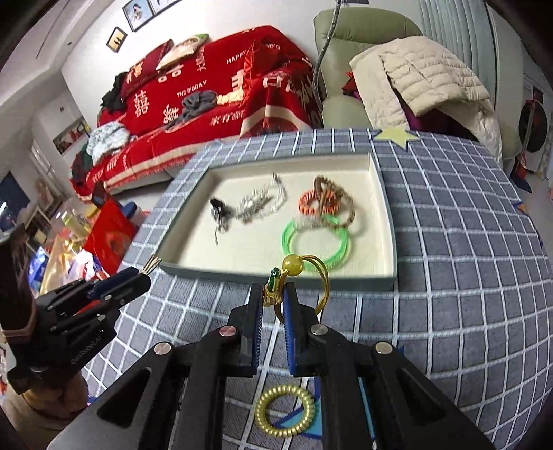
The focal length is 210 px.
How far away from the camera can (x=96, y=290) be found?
14.7 cm

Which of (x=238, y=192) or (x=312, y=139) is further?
(x=312, y=139)

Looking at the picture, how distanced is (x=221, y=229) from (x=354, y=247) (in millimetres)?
183

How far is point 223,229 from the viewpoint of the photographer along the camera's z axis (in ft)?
0.991

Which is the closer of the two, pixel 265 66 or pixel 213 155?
pixel 213 155

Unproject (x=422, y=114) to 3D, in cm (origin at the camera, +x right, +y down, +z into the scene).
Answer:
(44.5, -35.7, 42.4)

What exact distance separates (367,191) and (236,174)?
0.228 meters

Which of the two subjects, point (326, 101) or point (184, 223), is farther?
point (326, 101)

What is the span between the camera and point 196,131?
1.061 meters

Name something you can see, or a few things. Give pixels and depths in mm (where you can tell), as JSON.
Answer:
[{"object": "silver chain", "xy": [261, 204]}, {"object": "brown braided bracelet", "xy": [340, 207]}, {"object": "orange coil tie", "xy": [316, 203]}, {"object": "black clip", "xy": [219, 209], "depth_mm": 308}, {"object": "yellow spiral hair tie", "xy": [284, 412]}, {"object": "green bangle", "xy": [316, 242]}]

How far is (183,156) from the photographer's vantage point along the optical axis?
1163 millimetres

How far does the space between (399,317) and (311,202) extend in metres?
0.188

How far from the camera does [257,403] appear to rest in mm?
150

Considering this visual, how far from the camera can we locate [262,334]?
19.9 centimetres

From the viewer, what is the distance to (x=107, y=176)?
1477 mm

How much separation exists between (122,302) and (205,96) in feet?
4.961

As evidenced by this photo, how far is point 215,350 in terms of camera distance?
0.064 meters

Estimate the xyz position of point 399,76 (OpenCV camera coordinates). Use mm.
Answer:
(391, -487, 418)
